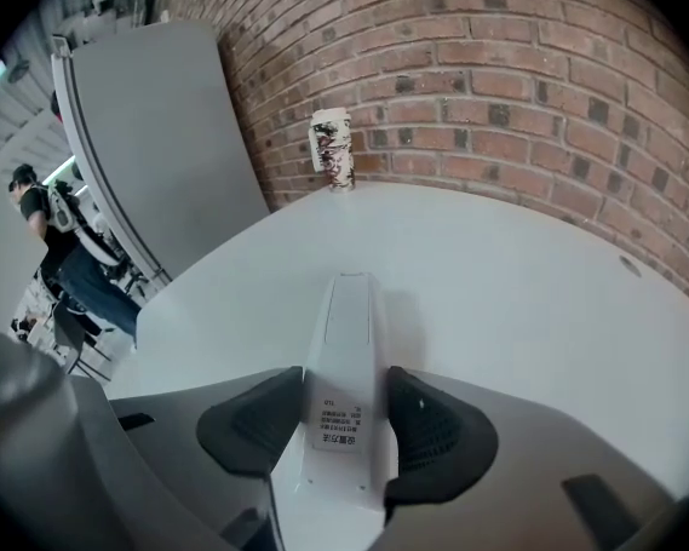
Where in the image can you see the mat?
Not visible
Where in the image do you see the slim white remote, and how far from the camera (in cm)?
(x=343, y=336), 10.1cm
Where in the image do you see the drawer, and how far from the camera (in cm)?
Not in view
